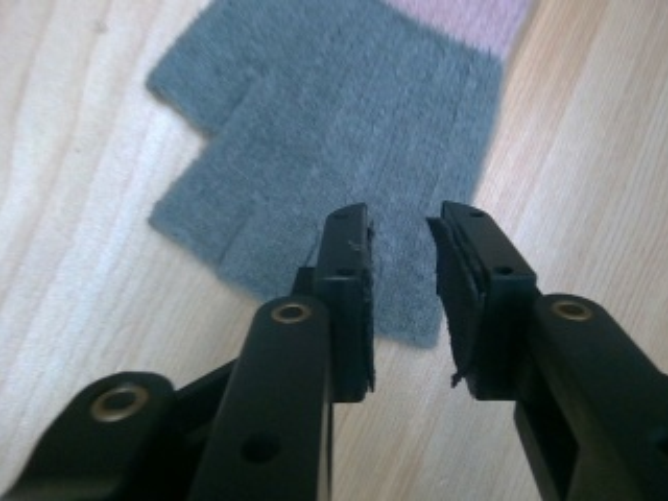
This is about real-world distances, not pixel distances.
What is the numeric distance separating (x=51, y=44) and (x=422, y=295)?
5.55 inches

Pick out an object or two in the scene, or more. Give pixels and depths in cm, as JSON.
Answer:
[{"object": "glove", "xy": [349, 115], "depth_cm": 14.1}]

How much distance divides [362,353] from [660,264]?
0.131 m

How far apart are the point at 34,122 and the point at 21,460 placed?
0.329 feet

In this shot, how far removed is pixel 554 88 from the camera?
156 mm

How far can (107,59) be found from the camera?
15.0cm

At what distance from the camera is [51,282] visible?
0.143 meters

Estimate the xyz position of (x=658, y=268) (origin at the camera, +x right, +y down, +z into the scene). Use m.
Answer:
(0.116, 0.006, 0.152)

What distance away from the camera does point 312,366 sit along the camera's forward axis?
65 mm

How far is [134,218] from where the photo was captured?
14.6cm

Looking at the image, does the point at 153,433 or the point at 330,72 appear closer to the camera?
the point at 153,433

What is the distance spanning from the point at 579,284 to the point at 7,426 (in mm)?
183

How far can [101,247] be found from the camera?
14.4 cm

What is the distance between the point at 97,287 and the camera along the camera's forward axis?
0.469 ft

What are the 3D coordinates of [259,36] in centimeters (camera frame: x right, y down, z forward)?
(-2.3, -6.7, 14.4)

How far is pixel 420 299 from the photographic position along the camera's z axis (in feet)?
0.468

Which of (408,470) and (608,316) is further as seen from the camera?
(408,470)

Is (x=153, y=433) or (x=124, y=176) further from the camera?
(x=124, y=176)
